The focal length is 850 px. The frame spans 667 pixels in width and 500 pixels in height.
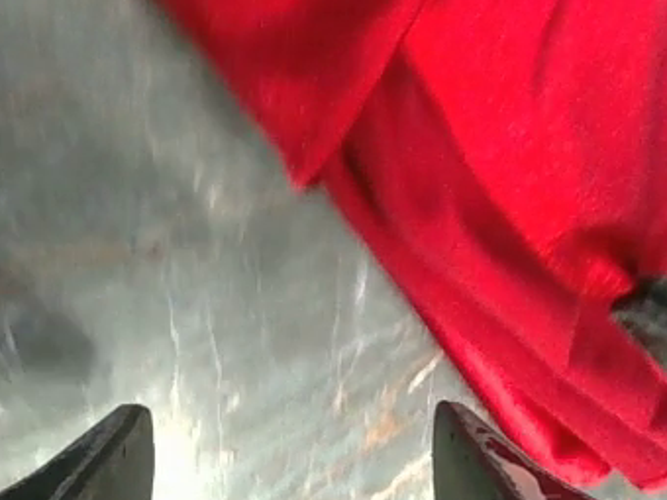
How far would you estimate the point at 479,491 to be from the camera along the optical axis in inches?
4.02

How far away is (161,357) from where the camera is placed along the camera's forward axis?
0.512ft

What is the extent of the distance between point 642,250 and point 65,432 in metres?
0.135

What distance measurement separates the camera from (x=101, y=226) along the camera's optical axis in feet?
0.443

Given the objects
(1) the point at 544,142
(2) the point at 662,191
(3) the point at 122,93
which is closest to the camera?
(3) the point at 122,93

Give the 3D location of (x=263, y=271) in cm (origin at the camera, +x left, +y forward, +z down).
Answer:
(1.4, 16.3, 0.4)

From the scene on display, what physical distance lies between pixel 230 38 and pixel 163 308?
0.165 ft

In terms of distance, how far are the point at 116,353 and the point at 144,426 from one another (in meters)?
0.025

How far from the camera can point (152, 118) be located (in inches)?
5.20

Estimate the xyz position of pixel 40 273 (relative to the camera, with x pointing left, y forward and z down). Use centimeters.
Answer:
(4.6, 13.2, 0.4)

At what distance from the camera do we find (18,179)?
12.3 centimetres

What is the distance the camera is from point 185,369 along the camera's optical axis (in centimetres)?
16.2

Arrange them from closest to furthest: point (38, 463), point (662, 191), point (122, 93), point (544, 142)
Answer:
point (122, 93)
point (38, 463)
point (544, 142)
point (662, 191)

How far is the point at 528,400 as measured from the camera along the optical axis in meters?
0.223

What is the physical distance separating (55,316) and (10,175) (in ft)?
0.088

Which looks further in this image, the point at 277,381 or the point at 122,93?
the point at 277,381

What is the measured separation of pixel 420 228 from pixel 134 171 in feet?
0.200

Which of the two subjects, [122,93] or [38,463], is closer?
[122,93]

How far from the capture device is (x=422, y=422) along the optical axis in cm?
22.7

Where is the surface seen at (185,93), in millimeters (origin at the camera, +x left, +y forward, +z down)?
(23, 134, -24)

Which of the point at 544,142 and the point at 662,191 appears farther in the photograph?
the point at 662,191

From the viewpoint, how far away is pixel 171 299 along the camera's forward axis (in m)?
0.151

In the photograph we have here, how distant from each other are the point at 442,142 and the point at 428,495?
0.128m
